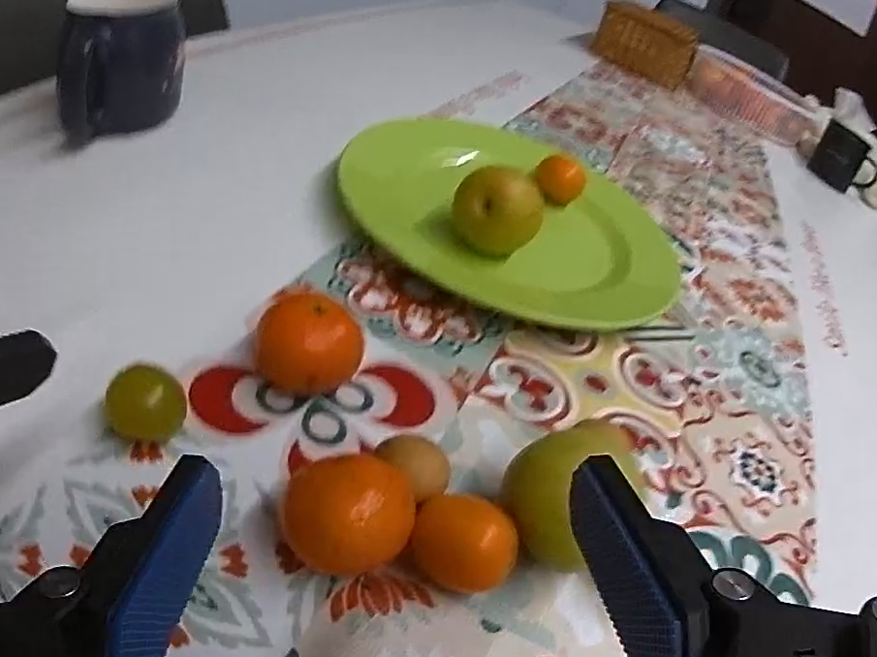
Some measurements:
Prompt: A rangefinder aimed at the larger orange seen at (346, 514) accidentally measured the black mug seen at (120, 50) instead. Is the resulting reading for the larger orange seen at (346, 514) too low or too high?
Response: too high

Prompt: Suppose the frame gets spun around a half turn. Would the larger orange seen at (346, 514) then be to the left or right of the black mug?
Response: left

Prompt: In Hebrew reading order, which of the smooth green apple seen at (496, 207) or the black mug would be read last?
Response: the black mug

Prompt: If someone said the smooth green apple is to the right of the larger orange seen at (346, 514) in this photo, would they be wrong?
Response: no

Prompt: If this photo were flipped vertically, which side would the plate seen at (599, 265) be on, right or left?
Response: right

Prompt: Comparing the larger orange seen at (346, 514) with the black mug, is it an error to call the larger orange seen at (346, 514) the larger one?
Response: yes

